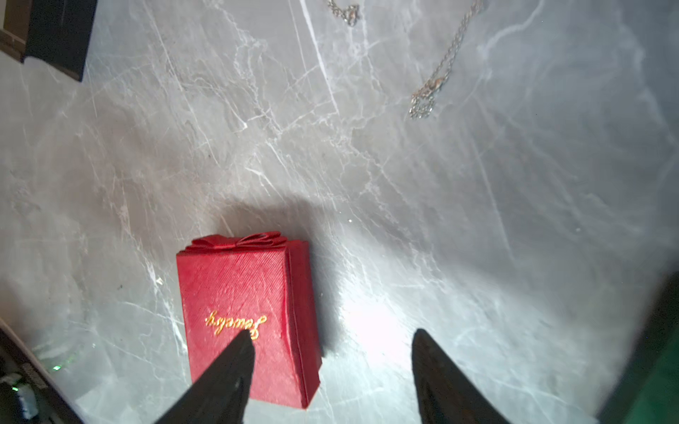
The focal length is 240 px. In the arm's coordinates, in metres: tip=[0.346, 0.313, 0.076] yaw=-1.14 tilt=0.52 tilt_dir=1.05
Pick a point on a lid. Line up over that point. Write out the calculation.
Lid: at (250, 312)
Spot straight below the gripper: (363, 286)
Gap right in the picture ≈ -0.060 m
Gap up in the picture ≈ -0.010 m
Picture right, in the arm's axes = (cos(yaw), sin(yaw)) = (cos(-1.14), sin(-1.14)) = (0.418, -0.909)
Picture up, in the arm's axes = (-sin(yaw), cos(yaw)) = (0.909, 0.418)
Move = gap right * picture right + gap up * picture up = -0.060 * (0.418, -0.909) + (-0.010) * (0.909, 0.418) = (-0.034, 0.050) m
Target = tip + move = (0.346, 0.313) + (-0.034, 0.050) = (0.312, 0.363) m
Length of the move = sqrt((-0.034)^2 + 0.050^2) = 0.060 m
Already lined up (within 0.02 m)? 0.060 >= 0.02, so no
